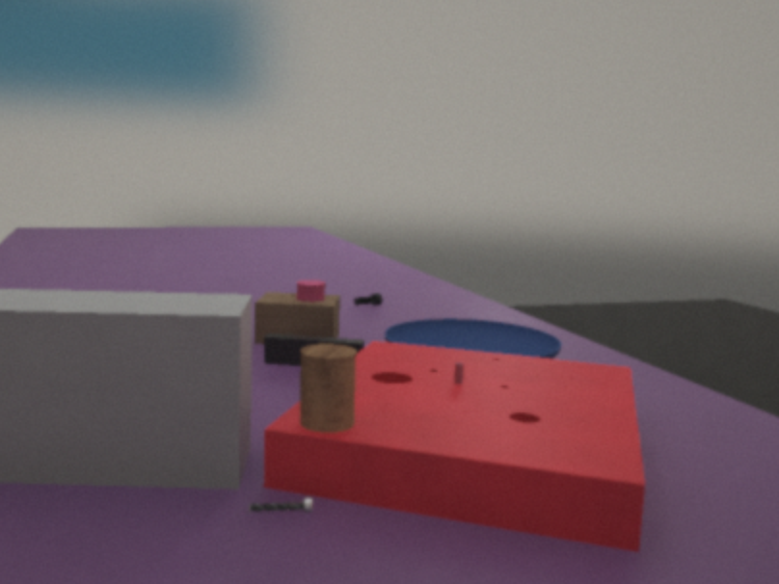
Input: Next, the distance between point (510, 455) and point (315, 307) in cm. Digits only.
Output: 30.4
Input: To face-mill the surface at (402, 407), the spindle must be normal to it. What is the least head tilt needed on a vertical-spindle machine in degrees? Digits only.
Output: 0
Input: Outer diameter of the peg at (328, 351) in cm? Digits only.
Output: 2.6
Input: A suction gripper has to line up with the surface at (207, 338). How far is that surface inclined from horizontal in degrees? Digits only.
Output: 90
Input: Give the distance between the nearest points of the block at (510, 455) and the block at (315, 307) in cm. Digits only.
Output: 9.3
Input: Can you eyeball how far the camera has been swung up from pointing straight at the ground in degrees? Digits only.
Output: 80
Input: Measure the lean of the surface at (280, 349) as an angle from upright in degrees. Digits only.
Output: 0
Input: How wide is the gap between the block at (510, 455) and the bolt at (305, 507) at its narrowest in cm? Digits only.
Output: 1.3
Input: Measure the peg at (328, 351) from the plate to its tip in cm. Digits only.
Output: 3.5
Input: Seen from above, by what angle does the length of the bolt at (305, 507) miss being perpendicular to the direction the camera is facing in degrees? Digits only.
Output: 13
